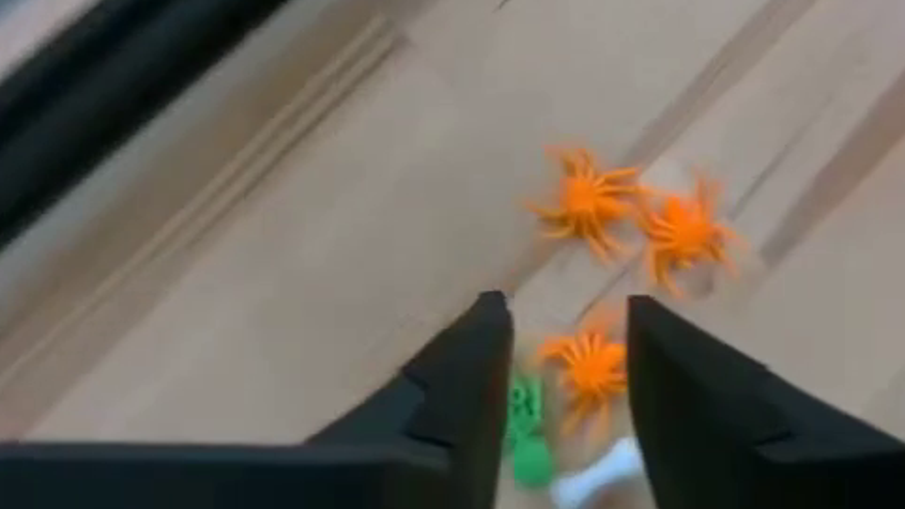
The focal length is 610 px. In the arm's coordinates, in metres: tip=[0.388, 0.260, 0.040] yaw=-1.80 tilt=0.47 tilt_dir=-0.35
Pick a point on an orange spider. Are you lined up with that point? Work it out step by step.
Orange spider: pixel (584, 361)
Going straight down, the gripper lands at: (550, 318)
Offset right in the image ~ 0.009 m
Offset up in the image ~ -0.010 m
Image right, in the arm's axes = (cos(yaw), sin(yaw)) = (cos(-1.80), sin(-1.80)) = (-0.227, -0.974)
Image up, in the arm's axes = (-sin(yaw), cos(yaw)) = (0.974, -0.227)
Move = offset right * image right + offset up * image up = 0.009 * (-0.227, -0.974) + (-0.010) * (0.974, -0.227) = (-0.012, -0.006) m
Target = tip + move = (0.388, 0.260) + (-0.012, -0.006) = (0.376, 0.254) m
Distance to move = sqrt((-0.012)**2 + (-0.006)**2) = 0.013 m
Lined up (within 0.02 m)? 0.013 < 0.02, so yes
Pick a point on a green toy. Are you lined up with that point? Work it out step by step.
Green toy: pixel (524, 423)
Going straight down, the gripper lands at: (550, 318)
Offset right in the image ~ -0.006 m
Offset up in the image ~ -0.025 m
Image right, in the arm's axes = (cos(yaw), sin(yaw)) = (cos(-1.80), sin(-1.80)) = (-0.227, -0.974)
Image up, in the arm's axes = (-sin(yaw), cos(yaw)) = (0.974, -0.227)
Move = offset right * image right + offset up * image up = -0.006 * (-0.227, -0.974) + (-0.025) * (0.974, -0.227) = (-0.023, 0.012) m
Target = tip + move = (0.388, 0.260) + (-0.023, 0.012) = (0.365, 0.272) m
Distance to move = sqrt((-0.023)**2 + 0.012**2) = 0.026 m
Lined up (within 0.02 m)? 0.026 >= 0.02, so no
